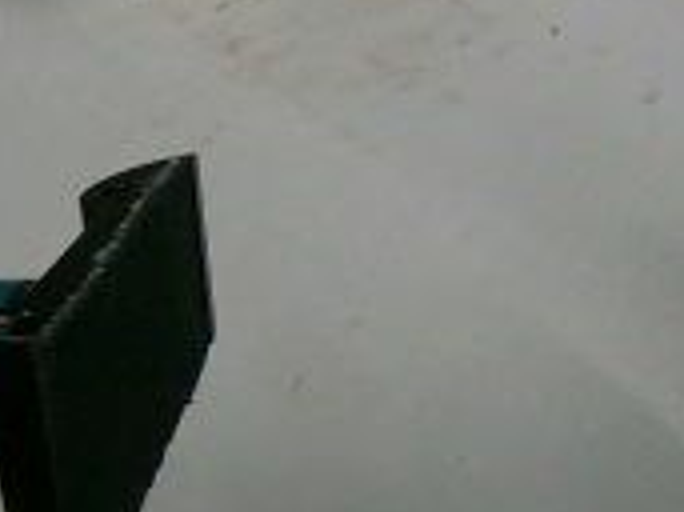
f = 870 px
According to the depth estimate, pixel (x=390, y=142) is 17.9cm from the camera.
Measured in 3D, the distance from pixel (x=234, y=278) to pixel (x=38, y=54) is 9.7cm.
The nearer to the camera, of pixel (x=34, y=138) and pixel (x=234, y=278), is pixel (x=234, y=278).
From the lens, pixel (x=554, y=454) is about 13.0cm away.
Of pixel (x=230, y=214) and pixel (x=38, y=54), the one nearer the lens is pixel (x=230, y=214).
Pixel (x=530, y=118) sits 17.7cm from the camera.
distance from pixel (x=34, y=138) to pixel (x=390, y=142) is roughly 8.0cm
